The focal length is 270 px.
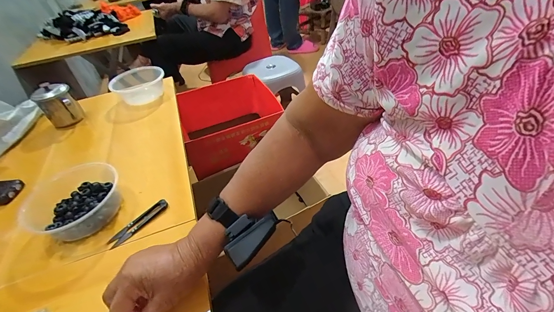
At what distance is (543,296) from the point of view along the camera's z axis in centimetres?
14.1

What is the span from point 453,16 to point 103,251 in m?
0.50

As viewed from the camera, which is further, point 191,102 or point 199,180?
point 191,102

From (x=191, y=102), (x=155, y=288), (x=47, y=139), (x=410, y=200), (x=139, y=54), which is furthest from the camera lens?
(x=139, y=54)

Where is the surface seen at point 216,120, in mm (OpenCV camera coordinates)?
(-263, -154, 1181)

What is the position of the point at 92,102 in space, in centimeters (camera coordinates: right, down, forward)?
(-52.8, -15.4, 77.6)

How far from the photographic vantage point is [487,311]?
0.566 ft

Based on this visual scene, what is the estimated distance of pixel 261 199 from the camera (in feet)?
1.13

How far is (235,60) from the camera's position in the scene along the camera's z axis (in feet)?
5.17

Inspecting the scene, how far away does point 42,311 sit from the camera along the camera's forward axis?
35.1 cm

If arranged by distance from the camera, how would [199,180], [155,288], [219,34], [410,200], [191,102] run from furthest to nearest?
[219,34] → [191,102] → [199,180] → [155,288] → [410,200]

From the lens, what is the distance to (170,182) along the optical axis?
0.75m

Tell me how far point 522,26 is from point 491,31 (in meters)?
0.01

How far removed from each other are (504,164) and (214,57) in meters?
1.51

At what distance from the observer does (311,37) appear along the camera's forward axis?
7.243ft

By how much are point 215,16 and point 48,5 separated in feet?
3.58

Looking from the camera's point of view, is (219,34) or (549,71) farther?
(219,34)

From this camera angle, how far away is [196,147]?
0.85m

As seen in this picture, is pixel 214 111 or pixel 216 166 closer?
pixel 216 166

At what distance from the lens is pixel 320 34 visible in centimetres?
223.6

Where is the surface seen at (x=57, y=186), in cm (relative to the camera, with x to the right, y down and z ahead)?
(-38.1, 5.3, 47.1)

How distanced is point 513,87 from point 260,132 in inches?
31.81
